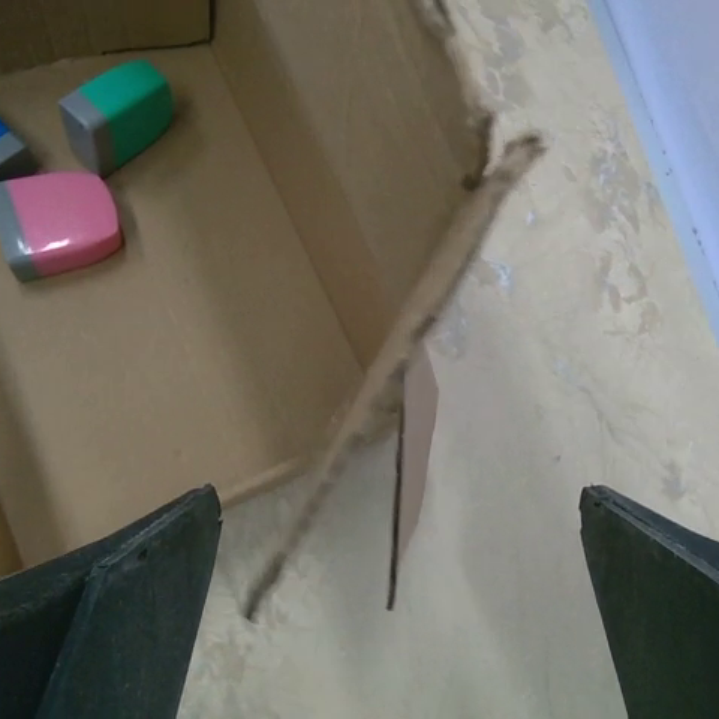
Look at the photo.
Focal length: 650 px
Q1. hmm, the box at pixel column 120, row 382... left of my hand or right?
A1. For alignment with the box at pixel column 120, row 382, the direction of travel is left.

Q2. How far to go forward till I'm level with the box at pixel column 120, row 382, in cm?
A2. Along the gripper's pointing direction, the box at pixel column 120, row 382 lies ahead of the fingertips by 12.5 cm.

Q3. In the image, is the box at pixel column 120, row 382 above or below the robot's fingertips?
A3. The box at pixel column 120, row 382 appears above the robot's fingertips in the image.

